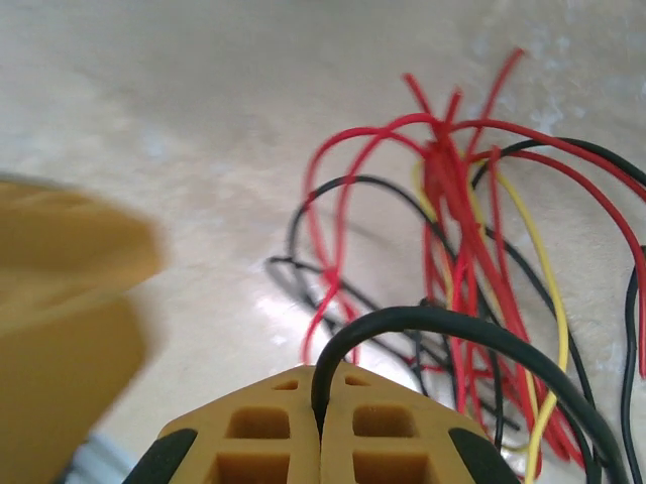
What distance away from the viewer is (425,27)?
194mm

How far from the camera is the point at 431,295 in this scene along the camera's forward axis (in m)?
0.20

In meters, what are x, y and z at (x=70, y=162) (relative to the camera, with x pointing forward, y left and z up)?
(0.283, 0.180, 0.055)

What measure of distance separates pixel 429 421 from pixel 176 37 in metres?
0.26

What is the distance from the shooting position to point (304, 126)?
220 mm

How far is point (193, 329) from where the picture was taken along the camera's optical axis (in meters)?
0.26

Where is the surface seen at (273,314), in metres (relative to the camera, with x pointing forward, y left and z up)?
(0.237, 0.028, -0.044)

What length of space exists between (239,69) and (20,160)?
0.650ft

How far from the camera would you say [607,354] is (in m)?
0.18

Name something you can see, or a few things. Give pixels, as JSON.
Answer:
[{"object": "black cable", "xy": [424, 325]}]

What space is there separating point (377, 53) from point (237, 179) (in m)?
0.10

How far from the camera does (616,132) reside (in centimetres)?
17.2

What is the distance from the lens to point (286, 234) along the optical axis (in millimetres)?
230

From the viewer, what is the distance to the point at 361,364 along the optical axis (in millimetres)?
221

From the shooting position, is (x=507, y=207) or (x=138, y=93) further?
(x=138, y=93)

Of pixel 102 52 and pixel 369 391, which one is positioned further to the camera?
pixel 102 52

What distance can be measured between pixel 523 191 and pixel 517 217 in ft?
0.04

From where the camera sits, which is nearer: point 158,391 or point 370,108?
point 370,108
